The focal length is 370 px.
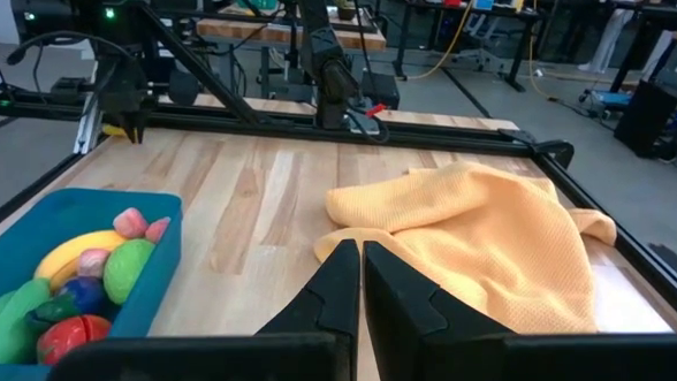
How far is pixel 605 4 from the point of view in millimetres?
4089

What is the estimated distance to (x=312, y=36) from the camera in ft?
1.89

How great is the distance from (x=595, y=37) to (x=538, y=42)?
2.015ft

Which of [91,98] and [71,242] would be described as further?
[91,98]

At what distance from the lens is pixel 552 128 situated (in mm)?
3192

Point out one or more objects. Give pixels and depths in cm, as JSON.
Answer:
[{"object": "yellow banana", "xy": [76, 253], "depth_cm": 32.4}, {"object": "red tomato", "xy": [70, 334], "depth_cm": 24.2}, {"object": "purple eggplant", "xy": [82, 296], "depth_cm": 29.0}]

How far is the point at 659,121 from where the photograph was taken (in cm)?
275.6

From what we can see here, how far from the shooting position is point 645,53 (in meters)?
3.57

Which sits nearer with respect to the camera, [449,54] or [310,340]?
[310,340]

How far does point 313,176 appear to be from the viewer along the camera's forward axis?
1.813 ft

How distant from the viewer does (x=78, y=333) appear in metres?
0.24

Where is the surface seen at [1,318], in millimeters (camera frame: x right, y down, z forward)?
(-233, 89, 254)

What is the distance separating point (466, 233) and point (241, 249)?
25.4 centimetres

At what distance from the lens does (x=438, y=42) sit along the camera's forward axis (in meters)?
4.55

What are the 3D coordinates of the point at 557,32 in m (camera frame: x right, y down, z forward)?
(2.628, -1.890, 4.508)

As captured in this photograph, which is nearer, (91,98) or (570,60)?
(91,98)

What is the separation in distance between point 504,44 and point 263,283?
489.9cm

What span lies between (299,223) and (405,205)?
0.13 meters
